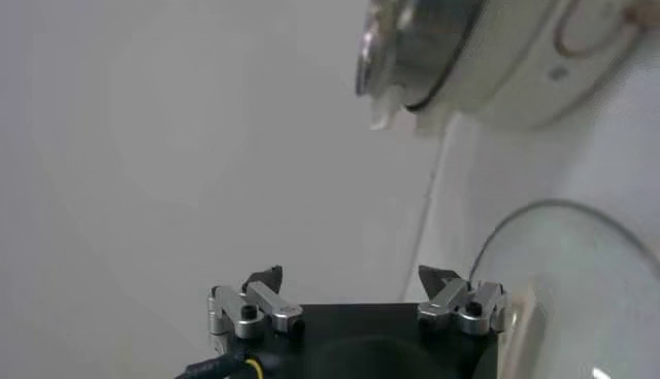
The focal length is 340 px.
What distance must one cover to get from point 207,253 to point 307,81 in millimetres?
407

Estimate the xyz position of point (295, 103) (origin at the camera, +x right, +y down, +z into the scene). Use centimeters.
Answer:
(-7.5, -17.8, 67.6)

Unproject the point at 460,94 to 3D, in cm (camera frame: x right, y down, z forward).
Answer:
(13.0, -10.1, 34.6)

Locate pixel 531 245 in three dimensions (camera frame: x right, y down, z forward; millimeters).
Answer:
(223, 59, 378)

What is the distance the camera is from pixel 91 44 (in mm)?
641

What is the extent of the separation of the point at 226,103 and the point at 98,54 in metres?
0.257

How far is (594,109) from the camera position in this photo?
0.321m

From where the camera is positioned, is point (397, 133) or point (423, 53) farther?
point (397, 133)

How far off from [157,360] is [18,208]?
1.375 feet

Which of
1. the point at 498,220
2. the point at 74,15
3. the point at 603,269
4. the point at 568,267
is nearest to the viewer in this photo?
the point at 603,269

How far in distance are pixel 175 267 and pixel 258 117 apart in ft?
1.159

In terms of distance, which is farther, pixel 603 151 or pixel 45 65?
pixel 45 65

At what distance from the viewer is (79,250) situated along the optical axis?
0.688m

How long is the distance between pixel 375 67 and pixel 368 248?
462 millimetres

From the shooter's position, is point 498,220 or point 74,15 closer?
point 498,220

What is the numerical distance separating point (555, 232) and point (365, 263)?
0.423 m

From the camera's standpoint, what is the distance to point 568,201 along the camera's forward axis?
1.102 ft

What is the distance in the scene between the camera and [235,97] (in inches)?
26.29

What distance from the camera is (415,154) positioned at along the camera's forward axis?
70.3 cm

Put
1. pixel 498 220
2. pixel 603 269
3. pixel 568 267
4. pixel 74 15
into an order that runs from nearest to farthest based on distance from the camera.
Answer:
pixel 603 269
pixel 568 267
pixel 498 220
pixel 74 15

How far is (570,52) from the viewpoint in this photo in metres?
0.293

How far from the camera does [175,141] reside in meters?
0.672

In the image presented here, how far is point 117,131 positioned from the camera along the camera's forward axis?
66.3 centimetres
